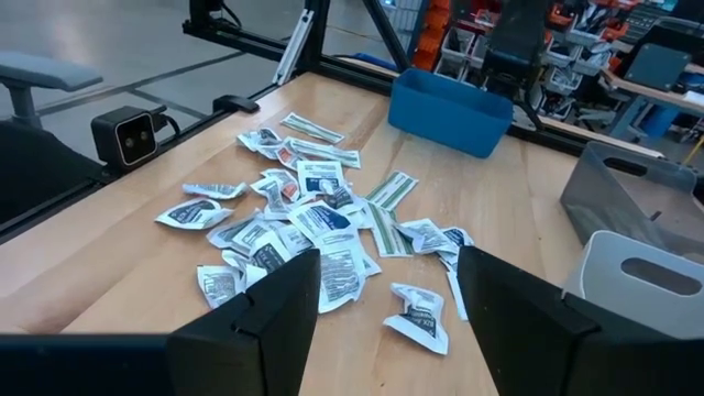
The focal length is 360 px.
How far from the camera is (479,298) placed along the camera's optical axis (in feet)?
0.297

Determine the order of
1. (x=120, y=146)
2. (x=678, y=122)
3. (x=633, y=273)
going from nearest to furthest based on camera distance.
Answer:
(x=633, y=273), (x=120, y=146), (x=678, y=122)

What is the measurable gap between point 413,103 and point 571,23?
1758mm

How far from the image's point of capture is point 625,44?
1837 mm

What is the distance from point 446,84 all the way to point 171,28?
3683mm

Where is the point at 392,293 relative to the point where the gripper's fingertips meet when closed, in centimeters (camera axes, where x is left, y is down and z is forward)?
(-2.1, 6.1, 19.1)

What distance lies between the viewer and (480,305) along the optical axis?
90 millimetres

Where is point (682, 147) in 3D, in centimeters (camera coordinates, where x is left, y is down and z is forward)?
(-310.6, -47.9, 333.1)

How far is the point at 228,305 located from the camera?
6.8cm

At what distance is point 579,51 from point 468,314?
7.233 feet

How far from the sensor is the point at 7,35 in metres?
2.436

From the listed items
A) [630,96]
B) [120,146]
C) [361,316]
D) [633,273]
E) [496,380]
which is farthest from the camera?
[630,96]

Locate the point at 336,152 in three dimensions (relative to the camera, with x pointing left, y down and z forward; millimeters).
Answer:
(24, -59, 458)

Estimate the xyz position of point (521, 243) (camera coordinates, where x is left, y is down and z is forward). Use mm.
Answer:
(-186, 50, 394)

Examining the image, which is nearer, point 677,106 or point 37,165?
point 37,165

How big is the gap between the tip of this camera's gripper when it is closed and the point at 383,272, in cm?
21.3

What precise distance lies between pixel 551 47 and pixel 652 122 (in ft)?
7.686

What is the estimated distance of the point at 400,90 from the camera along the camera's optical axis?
1.760ft

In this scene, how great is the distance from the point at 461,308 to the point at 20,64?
1041mm

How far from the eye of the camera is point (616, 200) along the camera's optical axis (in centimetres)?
37.2

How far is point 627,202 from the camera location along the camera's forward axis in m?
0.354

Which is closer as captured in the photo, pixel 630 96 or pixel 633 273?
pixel 633 273

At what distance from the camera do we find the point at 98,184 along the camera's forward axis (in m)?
0.329

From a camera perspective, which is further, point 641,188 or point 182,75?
point 182,75

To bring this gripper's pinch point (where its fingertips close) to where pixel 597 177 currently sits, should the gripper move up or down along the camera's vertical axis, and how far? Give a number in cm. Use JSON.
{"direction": "up", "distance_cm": 4.3}

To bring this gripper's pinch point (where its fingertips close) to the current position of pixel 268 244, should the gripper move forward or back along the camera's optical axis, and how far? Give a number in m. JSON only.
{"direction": "forward", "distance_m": 0.186}

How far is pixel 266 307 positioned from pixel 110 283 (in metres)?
0.246
